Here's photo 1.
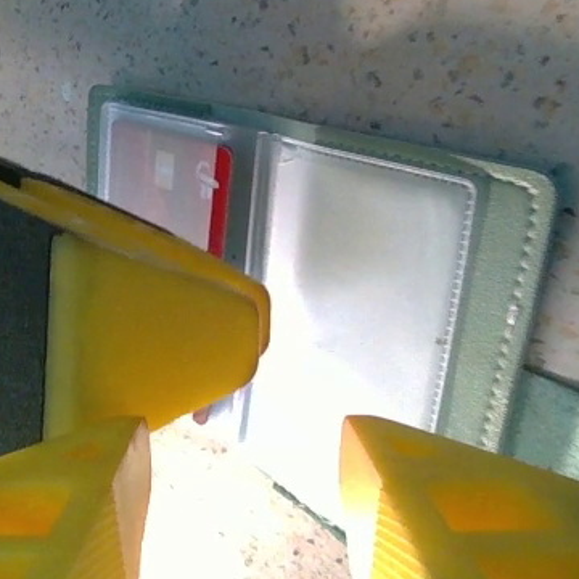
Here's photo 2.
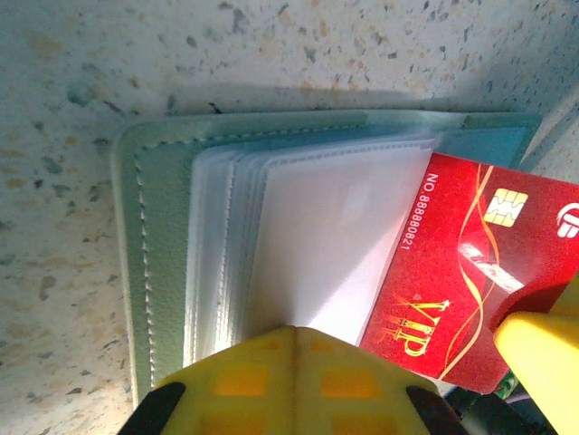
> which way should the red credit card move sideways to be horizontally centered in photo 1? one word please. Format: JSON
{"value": "right"}
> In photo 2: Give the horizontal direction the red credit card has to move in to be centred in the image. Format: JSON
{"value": "left"}
